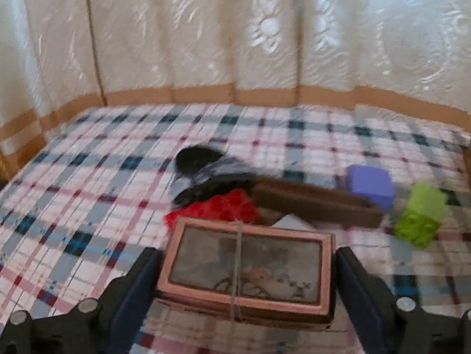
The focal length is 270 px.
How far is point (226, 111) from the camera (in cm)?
36.0
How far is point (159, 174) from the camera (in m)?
0.250
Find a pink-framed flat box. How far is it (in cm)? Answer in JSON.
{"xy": [245, 258], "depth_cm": 10.5}
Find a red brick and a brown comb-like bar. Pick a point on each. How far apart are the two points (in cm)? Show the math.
Red brick: pixel (219, 207), depth ≈ 18.7 cm
Brown comb-like bar: pixel (316, 204), depth ≈ 18.2 cm
Gap across the image ≈ 6.8 cm
Depth gap = 18.7 - 18.2 = 0.5 cm
Distance = sqrt(gap across the image^2 + depth gap^2) = sqrt(6.8^2 + 0.5^2) = 6.8 cm
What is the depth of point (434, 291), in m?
0.142
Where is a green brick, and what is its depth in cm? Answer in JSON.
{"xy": [422, 216], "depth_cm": 16.1}
